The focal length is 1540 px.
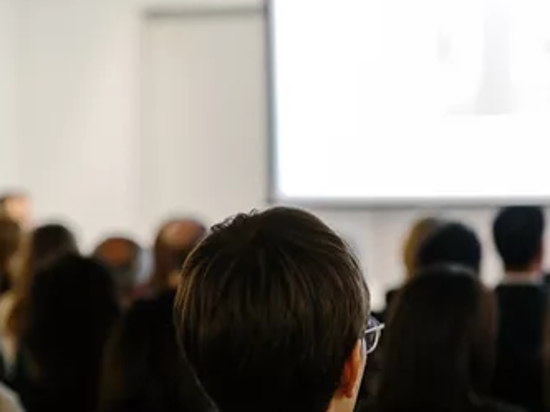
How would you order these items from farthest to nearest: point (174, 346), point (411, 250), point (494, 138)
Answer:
point (494, 138), point (411, 250), point (174, 346)

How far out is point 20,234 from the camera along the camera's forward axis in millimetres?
5700

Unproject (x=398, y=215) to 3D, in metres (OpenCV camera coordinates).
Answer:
(0.74, 0.06, 9.21)

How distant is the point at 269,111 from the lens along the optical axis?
923cm

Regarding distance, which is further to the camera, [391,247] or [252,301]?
[391,247]

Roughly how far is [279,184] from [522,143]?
1.53 meters

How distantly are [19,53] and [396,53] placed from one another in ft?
8.54

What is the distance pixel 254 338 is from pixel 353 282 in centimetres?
11

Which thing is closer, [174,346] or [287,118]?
[174,346]

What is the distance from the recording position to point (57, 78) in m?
9.99

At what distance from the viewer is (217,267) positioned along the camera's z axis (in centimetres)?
149

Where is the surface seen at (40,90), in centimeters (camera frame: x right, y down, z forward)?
(-151, -75, 1003)

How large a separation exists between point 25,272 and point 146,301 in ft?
6.11

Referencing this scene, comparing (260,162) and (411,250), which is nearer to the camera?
(411,250)

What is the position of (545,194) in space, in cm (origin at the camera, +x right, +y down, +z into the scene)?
(153, -7, 871)

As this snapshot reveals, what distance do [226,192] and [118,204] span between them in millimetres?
704

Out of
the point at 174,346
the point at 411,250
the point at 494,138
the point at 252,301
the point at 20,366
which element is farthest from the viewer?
the point at 494,138

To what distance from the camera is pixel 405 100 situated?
9.00 metres

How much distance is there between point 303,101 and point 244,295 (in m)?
7.82

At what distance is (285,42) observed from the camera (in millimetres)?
9227

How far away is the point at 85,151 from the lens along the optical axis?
9.94 meters

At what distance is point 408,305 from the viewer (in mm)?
3210

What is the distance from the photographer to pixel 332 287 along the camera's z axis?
1467 mm
